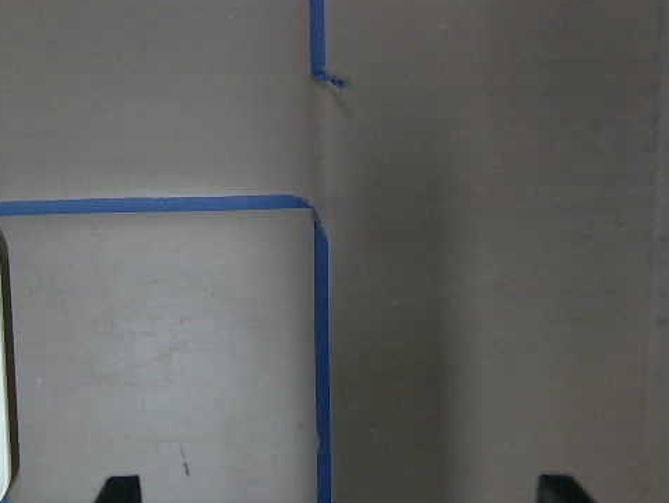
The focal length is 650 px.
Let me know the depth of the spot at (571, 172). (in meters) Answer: 0.472 meters.
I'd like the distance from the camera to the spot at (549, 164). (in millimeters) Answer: The camera is 470 millimeters from the spot at (549, 164).
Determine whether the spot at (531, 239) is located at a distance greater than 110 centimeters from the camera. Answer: No.
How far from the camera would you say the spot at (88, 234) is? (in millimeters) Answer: Depth: 454 millimeters.
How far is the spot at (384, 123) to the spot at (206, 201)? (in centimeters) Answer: Looks like 13.8 centimeters.
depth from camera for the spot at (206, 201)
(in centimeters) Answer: I'd estimate 45.6 centimeters.
